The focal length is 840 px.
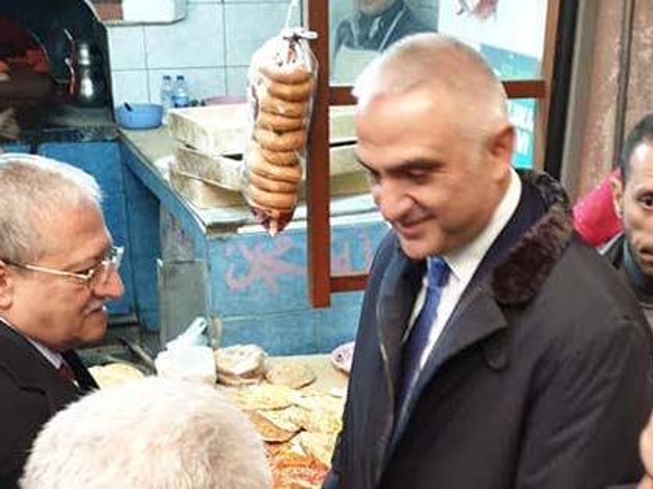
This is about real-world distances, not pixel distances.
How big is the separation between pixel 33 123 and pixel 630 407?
3.96 meters

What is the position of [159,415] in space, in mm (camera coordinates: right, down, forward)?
(-214, 219, 1080)

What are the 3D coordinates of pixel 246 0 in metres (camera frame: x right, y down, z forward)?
(-0.46, -1.41, 4.87)

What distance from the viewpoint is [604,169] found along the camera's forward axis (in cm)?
271

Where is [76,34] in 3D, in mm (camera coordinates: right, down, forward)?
(-1483, -1248, 5017)

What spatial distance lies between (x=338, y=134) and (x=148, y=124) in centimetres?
213

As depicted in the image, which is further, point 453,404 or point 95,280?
point 95,280

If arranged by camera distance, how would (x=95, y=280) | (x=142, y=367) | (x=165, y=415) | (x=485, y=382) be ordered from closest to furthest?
(x=165, y=415), (x=485, y=382), (x=95, y=280), (x=142, y=367)

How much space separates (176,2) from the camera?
4700mm

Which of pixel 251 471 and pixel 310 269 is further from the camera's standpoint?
pixel 310 269

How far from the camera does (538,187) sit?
1.35m

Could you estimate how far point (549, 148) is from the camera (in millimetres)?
2659

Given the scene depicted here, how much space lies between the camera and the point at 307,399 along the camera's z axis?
7.99 feet

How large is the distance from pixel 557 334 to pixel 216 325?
7.18ft

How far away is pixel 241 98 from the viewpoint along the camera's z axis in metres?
4.63

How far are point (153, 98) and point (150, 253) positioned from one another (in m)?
0.92

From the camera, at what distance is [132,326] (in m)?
4.94

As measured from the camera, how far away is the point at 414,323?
144 cm

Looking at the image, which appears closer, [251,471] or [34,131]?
[251,471]

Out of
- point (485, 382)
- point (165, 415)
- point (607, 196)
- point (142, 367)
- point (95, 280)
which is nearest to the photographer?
point (165, 415)

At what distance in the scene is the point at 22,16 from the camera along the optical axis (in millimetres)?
5046

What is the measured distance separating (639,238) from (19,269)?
1.21 meters

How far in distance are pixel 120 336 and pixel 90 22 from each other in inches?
73.1
